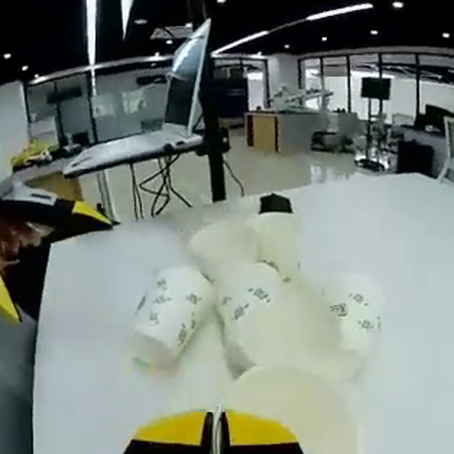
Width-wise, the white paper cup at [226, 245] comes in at 7.1 centimeters.
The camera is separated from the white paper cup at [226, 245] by 32.3 centimeters.
